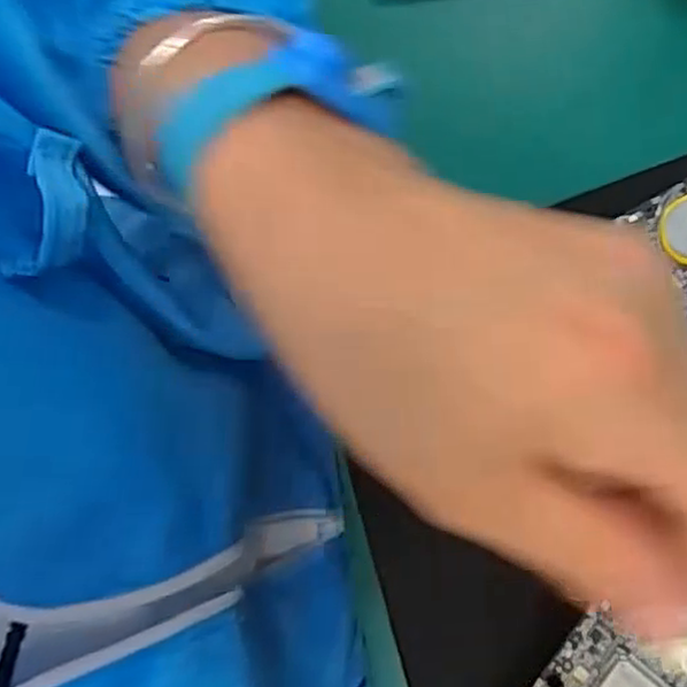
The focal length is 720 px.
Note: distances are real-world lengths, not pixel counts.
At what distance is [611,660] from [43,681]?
0.455 ft

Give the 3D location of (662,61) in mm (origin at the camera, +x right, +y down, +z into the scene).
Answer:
(158, -140, 311)

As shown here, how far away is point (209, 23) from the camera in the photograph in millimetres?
204

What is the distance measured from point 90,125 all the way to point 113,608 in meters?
0.12

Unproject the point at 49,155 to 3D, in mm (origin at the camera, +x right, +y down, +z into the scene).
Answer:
(-74, -54, 215)

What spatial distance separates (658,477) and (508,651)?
143mm

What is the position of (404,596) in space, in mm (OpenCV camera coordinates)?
(26, 80, 256)

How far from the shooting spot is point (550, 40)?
1.067ft

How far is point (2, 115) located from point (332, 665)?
0.24m

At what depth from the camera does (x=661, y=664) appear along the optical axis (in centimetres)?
20.1

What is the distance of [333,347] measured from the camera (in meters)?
0.15

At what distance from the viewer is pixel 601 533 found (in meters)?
0.14

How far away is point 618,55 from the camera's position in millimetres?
319

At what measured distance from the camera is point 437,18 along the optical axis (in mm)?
331

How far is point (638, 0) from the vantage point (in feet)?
0.97

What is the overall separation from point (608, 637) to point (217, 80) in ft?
0.60

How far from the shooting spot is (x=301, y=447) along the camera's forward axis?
1.148 feet
